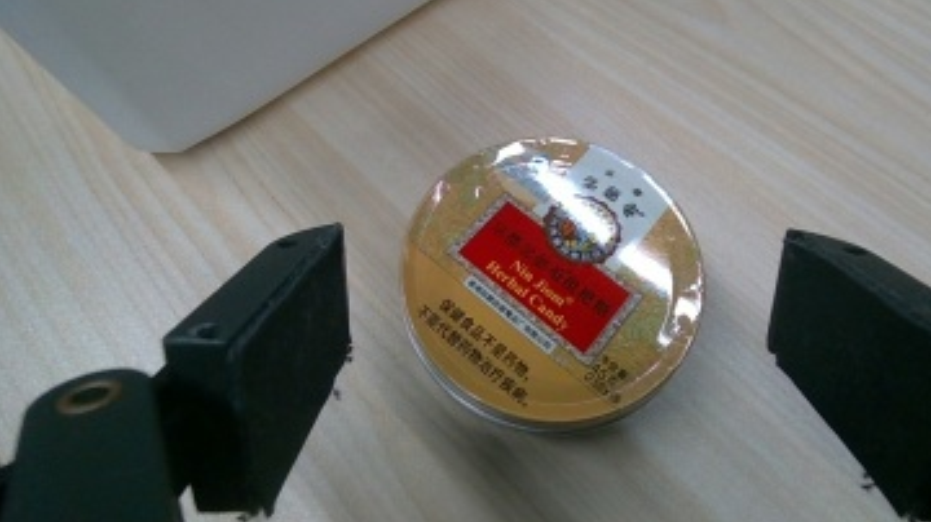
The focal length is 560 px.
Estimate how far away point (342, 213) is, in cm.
15.8
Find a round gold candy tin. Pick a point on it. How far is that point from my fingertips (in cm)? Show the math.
Where the fingertips would meet: pixel (547, 257), depth ≈ 11.2 cm
Round gold candy tin: pixel (552, 270), depth ≈ 12.4 cm
Ahead = object depth - fingertip depth = 12.4 - 11.2 = 1.2 cm
Right of the fingertips ≈ 0.2 cm
Down from the fingertips ≈ 0.4 cm
Distance = √(ahead² + right² + down²) = √(1.2² + 0.2² + 0.4²) = 1.3 cm
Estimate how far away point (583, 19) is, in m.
0.20
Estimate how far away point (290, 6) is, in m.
0.15
